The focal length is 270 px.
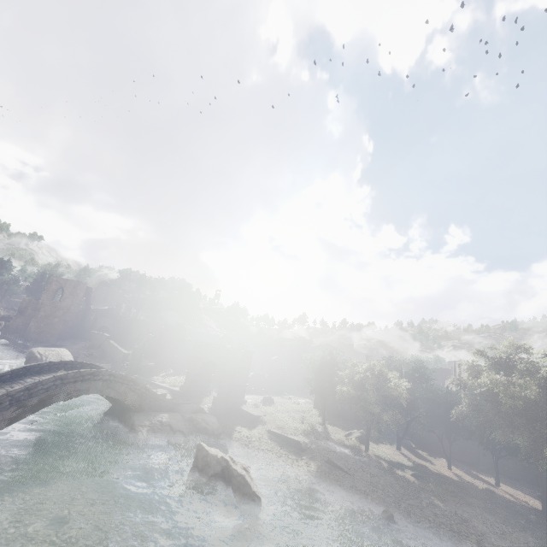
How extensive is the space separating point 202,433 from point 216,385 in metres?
18.6

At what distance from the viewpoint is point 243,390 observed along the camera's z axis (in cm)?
3103

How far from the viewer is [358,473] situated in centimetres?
2148

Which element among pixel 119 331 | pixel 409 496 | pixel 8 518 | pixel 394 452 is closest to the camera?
pixel 8 518

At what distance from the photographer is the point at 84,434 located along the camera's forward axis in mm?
20953

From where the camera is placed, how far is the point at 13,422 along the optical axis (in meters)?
15.3

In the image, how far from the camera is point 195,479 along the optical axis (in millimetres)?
16547

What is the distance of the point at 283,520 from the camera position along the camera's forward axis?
52.3 feet

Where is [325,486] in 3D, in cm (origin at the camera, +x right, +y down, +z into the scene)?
(366, 1508, 1934)

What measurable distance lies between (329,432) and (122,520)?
2163 centimetres

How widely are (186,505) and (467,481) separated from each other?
2448 cm

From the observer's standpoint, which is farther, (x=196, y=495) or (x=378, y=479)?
(x=378, y=479)

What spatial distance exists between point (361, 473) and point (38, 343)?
2062 inches

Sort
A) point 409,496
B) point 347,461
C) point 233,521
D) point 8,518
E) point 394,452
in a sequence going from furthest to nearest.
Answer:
point 394,452 > point 347,461 > point 409,496 > point 233,521 > point 8,518

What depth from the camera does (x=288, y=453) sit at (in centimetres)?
2291

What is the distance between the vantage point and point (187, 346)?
4953 centimetres

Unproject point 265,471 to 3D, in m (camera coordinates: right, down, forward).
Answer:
(-0.60, 14.69, 20.31)

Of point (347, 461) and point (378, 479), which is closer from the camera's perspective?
point (378, 479)

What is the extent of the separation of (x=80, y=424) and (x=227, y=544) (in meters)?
16.6

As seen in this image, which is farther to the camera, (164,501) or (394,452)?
(394,452)

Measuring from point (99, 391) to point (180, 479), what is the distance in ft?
26.8

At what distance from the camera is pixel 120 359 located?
4097 centimetres

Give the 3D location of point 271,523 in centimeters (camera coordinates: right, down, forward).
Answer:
(-12, 1417, 1550)
